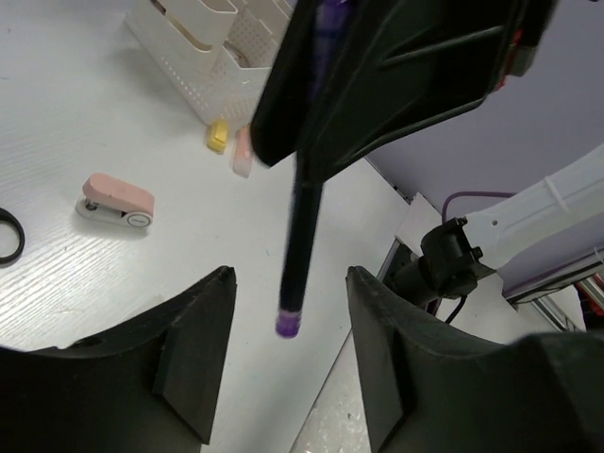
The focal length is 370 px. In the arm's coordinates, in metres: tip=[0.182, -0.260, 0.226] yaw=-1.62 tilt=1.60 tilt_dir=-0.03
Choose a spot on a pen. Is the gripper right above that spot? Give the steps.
Pen: pixel (330, 23)
Going straight down, the gripper lands at: (143, 404)
Offset right in the image ~ -0.037 m (measured in the arm's xy plane; from this camera angle, the point appears right of the landing spot)
Offset up in the image ~ 0.018 m
Image right, in the arm's axes = (cos(yaw), sin(yaw)) = (cos(-1.62), sin(-1.62)) = (-0.049, -0.999)
Image up, in the arm's axes = (-sin(yaw), cos(yaw)) = (0.999, -0.049)
Move = offset right * image right + offset up * image up = -0.037 * (-0.049, -0.999) + 0.018 * (0.999, -0.049) = (0.020, 0.036) m
Goal = tip + move = (0.182, -0.260) + (0.020, 0.036) = (0.202, -0.224) m
Distance to move = sqrt(0.020**2 + 0.036**2) = 0.041 m
Lined up (within 0.02 m)? 0.041 >= 0.02, so no
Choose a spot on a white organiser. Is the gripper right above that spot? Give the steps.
White organiser: pixel (214, 47)
Going straight down, the gripper lands at: (143, 404)
Offset right in the image ~ -0.051 m (measured in the arm's xy plane; from this camera angle, the point appears right of the landing spot)
Offset up in the image ~ 0.355 m
Image right, in the arm's axes = (cos(yaw), sin(yaw)) = (cos(-1.62), sin(-1.62)) = (-0.049, -0.999)
Image up, in the arm's axes = (-sin(yaw), cos(yaw)) = (0.999, -0.049)
Move = offset right * image right + offset up * image up = -0.051 * (-0.049, -0.999) + 0.355 * (0.999, -0.049) = (0.357, 0.034) m
Goal = tip + move = (0.182, -0.260) + (0.357, 0.034) = (0.539, -0.226) m
Distance to move = sqrt(0.357**2 + 0.034**2) = 0.359 m
Lined up (within 0.02 m)? 0.359 >= 0.02, so no
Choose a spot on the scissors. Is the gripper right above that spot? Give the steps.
Scissors: pixel (7, 217)
Going straight down, the gripper lands at: (143, 404)
Offset right in the image ~ -0.144 m
Offset up in the image ~ 0.115 m
Image right, in the arm's axes = (cos(yaw), sin(yaw)) = (cos(-1.62), sin(-1.62)) = (-0.049, -0.999)
Image up, in the arm's axes = (-sin(yaw), cos(yaw)) = (0.999, -0.049)
Move = offset right * image right + offset up * image up = -0.144 * (-0.049, -0.999) + 0.115 * (0.999, -0.049) = (0.122, 0.138) m
Goal = tip + move = (0.182, -0.260) + (0.122, 0.138) = (0.304, -0.122) m
Distance to move = sqrt(0.122**2 + 0.138**2) = 0.184 m
Lined up (within 0.02 m)? 0.184 >= 0.02, so no
